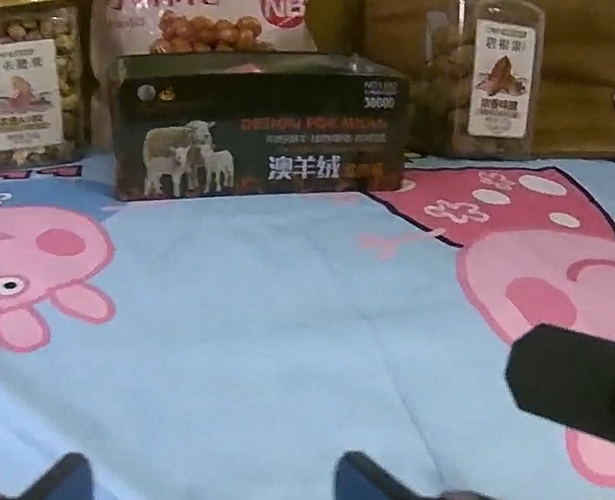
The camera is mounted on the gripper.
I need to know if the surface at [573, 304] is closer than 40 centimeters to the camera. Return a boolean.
true
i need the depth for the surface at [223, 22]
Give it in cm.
Maybe 50.6 centimeters.
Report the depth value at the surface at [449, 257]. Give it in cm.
That's 36.2 centimeters.
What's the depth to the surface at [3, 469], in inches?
Estimated at 7.8 inches.
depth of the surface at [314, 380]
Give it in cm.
25.8 centimeters.
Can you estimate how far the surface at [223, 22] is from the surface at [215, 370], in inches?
I get 13.6 inches.
